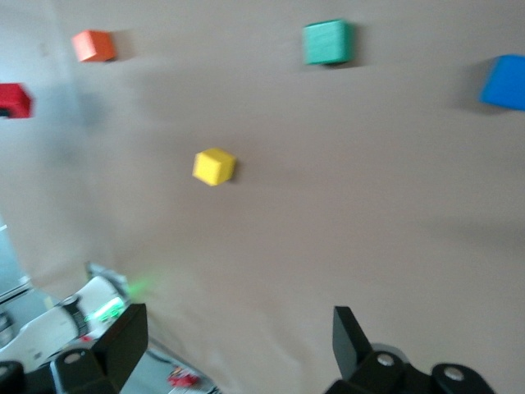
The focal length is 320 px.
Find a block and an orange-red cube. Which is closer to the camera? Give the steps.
Block: at (504, 90), depth ≈ 33.1 cm
Orange-red cube: at (93, 44), depth ≈ 64.3 cm
Depths: 33.1 < 64.3
Answer: block
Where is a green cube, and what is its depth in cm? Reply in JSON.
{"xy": [326, 40], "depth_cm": 41.1}
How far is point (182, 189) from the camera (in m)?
0.712
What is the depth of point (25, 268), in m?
1.387
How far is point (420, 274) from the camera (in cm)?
50.3
